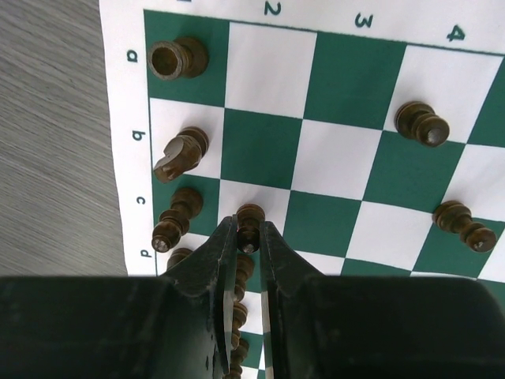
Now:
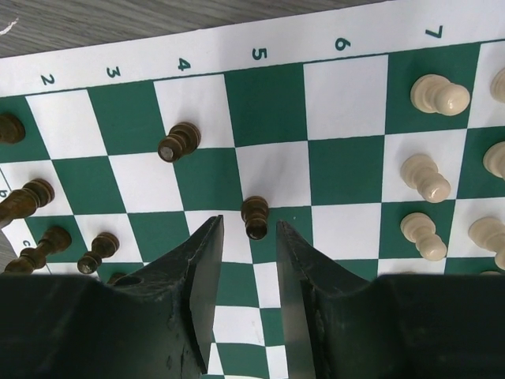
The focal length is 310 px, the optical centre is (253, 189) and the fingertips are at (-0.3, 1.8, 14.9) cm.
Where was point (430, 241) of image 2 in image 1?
out of view
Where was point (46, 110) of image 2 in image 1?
[249, 47]
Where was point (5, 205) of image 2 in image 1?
[185, 154]
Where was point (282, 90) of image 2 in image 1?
out of view
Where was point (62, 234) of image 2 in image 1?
[198, 199]
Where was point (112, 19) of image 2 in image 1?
out of view
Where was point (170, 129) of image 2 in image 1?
[399, 106]
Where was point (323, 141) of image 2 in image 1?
out of view
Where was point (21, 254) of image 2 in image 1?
[165, 216]
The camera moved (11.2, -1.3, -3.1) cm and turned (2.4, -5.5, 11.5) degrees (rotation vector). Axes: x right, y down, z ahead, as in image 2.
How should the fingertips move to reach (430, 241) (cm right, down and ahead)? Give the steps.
Match in image 1: out of view, so can't triangulate
Depth by eye ≈ 14.5 cm
Right of the camera = (x - centre x) × depth / focal length = (430 - 253) × 14.5 / 310 = 8.3 cm
Down from the camera = (y - centre y) × depth / focal length = (241 - 189) × 14.5 / 310 = 2.4 cm
From the fingertips = (right, down, depth) - fingertips = (8.3, 2.4, 14.5) - (-0.3, 1.8, 14.9) = (8.6, 0.6, -0.4) cm
Between the fingers? no
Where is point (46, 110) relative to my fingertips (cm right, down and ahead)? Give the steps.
Match in image 1: (249, 47)
Lens distortion: small
Without the rotation = (249, 47) rotated by (-2.4, 5.5, -11.5) degrees = (252, 63)
Disparity in x = 252 - 46 = 206 px
Pixels from centre = 252 - 253 = -1 px
Depth = (focal length × move right - pixels from centre × move ahead) / disparity = (310 × 11.2 - (-1) × (-3.1)) / 206 = (3472 - 3.1) / 206 = 3468.9 / 206 = 16.8 cm
Right of the camera ≈ -11.4 cm
Down from the camera ≈ -4.3 cm
From the fingertips = (right, down, depth) - fingertips = (-11.4, -4.3, 16.8) - (-0.3, 1.8, 14.9) = (-11.1, -6.1, 1.9) cm
Between the fingers? no
